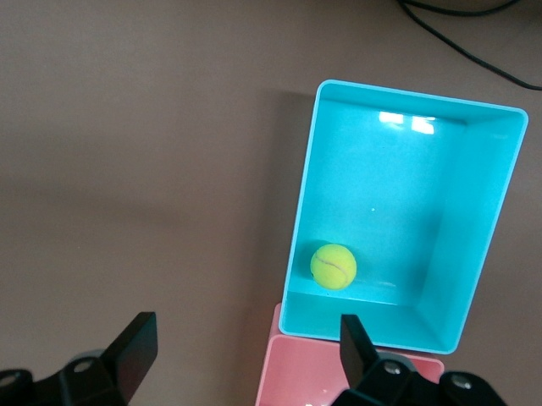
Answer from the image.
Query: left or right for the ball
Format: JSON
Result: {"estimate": "right"}
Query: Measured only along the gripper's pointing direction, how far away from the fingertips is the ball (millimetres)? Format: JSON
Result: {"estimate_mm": 282}
